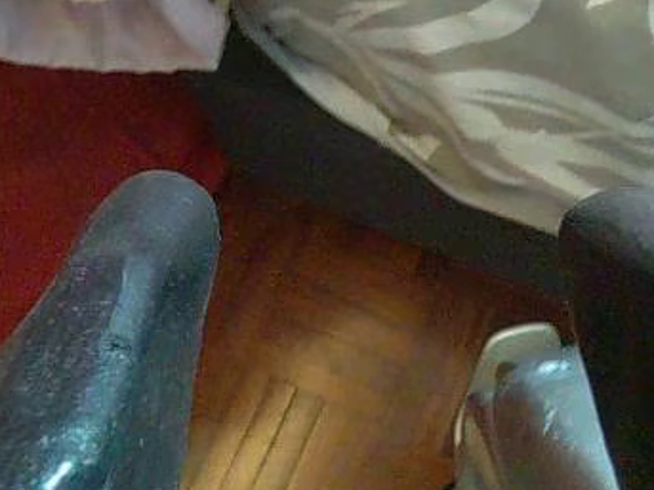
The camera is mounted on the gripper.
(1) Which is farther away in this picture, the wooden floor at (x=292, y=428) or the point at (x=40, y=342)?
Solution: The farther one is the wooden floor at (x=292, y=428).
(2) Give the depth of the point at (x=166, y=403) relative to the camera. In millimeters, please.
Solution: Maybe 75 mm.
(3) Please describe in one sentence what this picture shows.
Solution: The picture shows a wooden floor viewed past what appear to be gripper fingers, with patterned fabric at the upper right and a red area at the left.
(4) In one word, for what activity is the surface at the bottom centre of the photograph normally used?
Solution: Walking
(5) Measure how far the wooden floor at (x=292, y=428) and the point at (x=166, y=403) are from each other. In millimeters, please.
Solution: Just about 607 mm.
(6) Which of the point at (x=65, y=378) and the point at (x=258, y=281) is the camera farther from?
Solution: The point at (x=258, y=281).
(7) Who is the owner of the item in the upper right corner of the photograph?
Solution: The photograph does not reveal who owns it.
